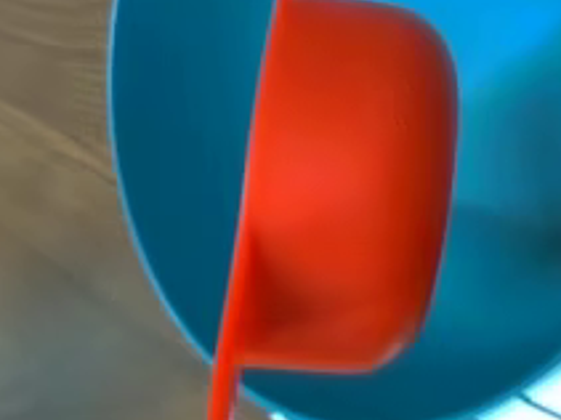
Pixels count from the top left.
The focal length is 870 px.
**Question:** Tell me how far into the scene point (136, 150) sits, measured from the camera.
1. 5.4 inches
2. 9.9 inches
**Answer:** 2. 9.9 inches

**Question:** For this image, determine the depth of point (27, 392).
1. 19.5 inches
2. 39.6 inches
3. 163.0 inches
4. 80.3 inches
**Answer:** 1. 19.5 inches

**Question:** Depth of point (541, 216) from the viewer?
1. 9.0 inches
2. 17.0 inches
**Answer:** 1. 9.0 inches

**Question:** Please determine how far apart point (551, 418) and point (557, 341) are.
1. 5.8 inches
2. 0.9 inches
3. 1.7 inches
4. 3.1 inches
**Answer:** 4. 3.1 inches

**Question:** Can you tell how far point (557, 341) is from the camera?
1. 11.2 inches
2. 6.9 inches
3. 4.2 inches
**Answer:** 2. 6.9 inches

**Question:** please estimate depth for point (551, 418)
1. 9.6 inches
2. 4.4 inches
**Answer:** 1. 9.6 inches

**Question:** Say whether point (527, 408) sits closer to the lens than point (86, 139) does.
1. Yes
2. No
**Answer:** 1. Yes

